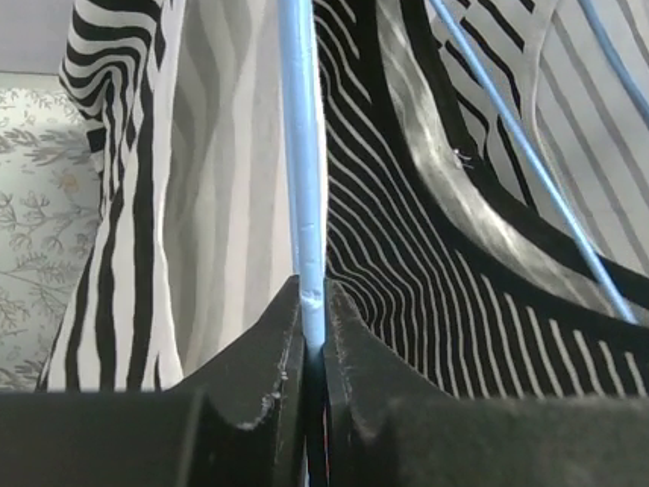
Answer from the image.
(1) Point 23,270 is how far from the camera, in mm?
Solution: 462 millimetres.
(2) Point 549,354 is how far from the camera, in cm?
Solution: 25.9 centimetres.
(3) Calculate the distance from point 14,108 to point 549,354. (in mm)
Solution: 478 millimetres.
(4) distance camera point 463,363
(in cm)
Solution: 30.1 centimetres.
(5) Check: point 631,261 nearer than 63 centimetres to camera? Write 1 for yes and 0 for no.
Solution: 1
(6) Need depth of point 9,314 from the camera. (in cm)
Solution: 44.6 centimetres.
